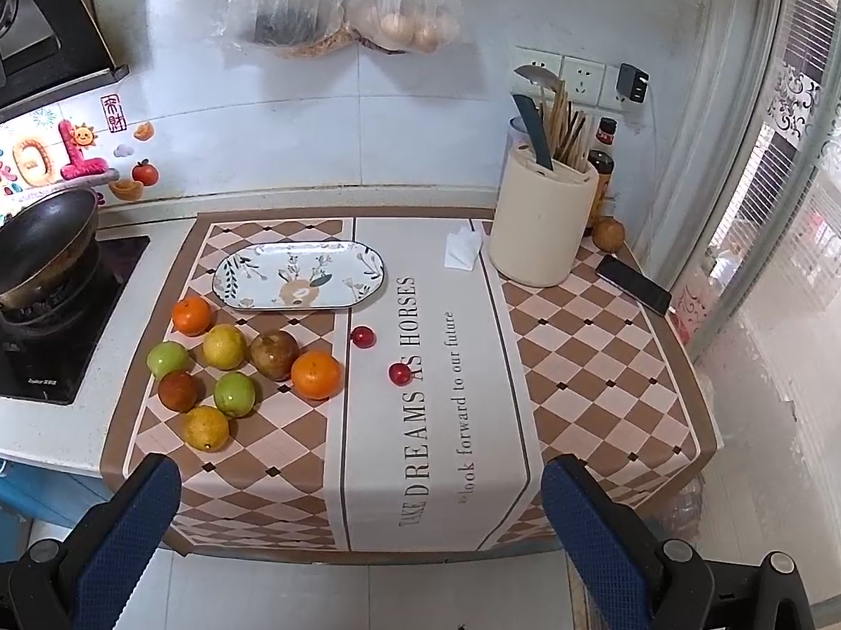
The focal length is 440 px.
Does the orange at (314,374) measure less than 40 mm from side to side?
no
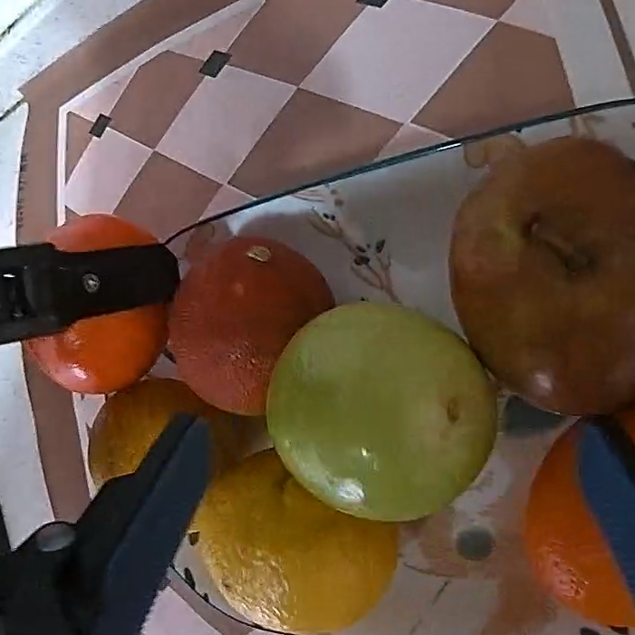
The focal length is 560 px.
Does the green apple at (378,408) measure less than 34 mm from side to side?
no
